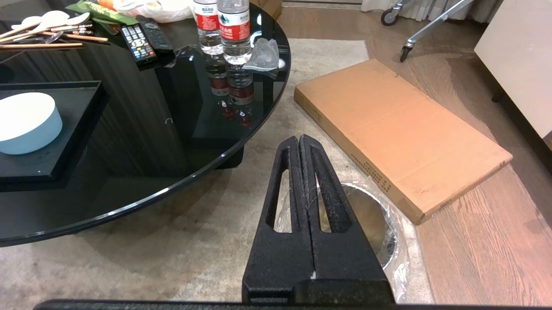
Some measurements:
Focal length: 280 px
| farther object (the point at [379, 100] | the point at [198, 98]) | the point at [379, 100] |
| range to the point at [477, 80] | 131.7 cm |
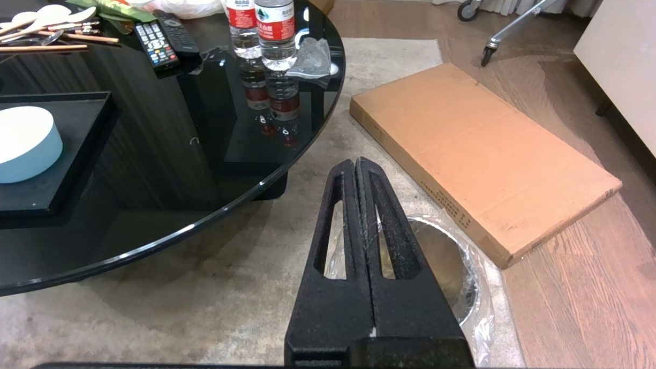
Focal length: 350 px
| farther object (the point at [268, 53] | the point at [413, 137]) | the point at [413, 137] |
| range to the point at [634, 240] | 91.5 cm |
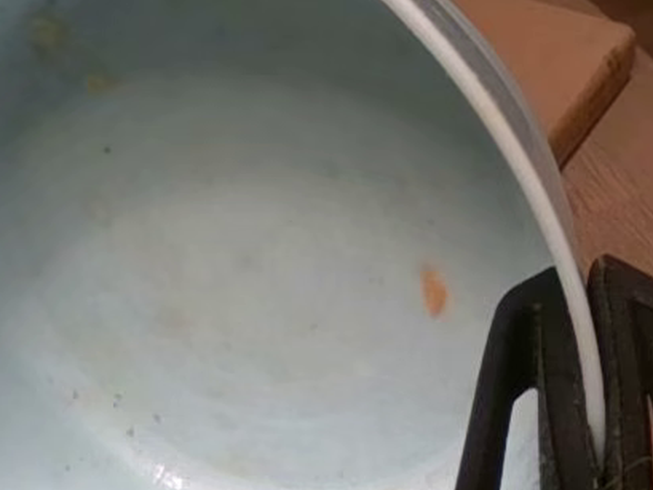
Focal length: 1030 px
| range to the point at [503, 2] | 129.2 cm |
